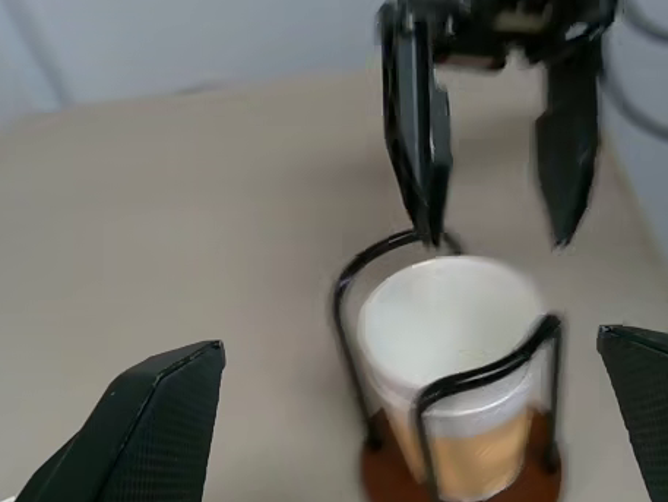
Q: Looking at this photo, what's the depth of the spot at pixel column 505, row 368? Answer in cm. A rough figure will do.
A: roughly 20 cm
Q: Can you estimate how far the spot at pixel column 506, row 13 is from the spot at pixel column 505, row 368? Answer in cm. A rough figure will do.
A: roughly 12 cm
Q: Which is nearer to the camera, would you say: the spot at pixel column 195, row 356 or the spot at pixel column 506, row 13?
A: the spot at pixel column 195, row 356
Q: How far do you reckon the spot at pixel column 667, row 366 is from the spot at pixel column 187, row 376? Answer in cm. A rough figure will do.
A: roughly 7 cm
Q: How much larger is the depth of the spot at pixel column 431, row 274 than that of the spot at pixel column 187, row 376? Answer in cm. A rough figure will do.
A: roughly 14 cm
